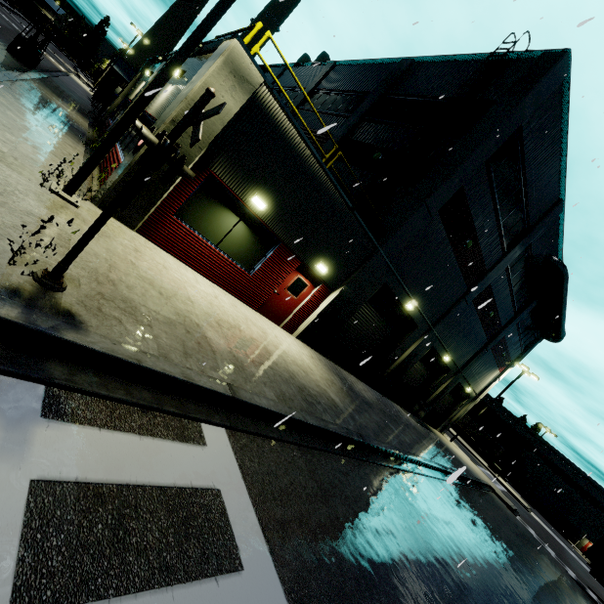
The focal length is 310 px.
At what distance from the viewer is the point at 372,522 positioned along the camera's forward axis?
5735 millimetres

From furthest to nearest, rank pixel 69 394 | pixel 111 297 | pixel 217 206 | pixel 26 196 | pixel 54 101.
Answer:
pixel 54 101 → pixel 217 206 → pixel 26 196 → pixel 111 297 → pixel 69 394

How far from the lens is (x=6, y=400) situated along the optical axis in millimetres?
2621

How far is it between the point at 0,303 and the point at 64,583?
2.45 metres

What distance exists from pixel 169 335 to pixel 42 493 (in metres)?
2.86

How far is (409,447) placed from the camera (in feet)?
41.6

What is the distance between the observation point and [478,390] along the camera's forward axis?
93.8 feet

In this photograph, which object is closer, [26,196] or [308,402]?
[26,196]

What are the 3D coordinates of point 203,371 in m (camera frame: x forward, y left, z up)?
(4.90, 1.54, -1.10)

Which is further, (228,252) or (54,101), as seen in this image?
(54,101)

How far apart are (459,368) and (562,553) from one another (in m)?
23.2

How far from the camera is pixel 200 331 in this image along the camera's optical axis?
6.06m

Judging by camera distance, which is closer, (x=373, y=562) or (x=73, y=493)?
(x=73, y=493)

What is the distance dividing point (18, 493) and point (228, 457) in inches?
91.6

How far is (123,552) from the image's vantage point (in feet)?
7.75

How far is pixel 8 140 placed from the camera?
21.3 feet

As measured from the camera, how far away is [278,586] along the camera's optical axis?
3130mm

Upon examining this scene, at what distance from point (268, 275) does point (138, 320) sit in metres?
6.38

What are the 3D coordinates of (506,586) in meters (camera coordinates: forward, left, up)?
(8.61, -5.73, -7.98)

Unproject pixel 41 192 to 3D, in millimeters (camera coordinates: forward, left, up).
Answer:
(5703, 4698, 1980)

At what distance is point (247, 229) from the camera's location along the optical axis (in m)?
9.71

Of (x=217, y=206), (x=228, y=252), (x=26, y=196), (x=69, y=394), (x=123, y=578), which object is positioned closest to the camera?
(x=123, y=578)

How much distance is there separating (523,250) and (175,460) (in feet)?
71.7
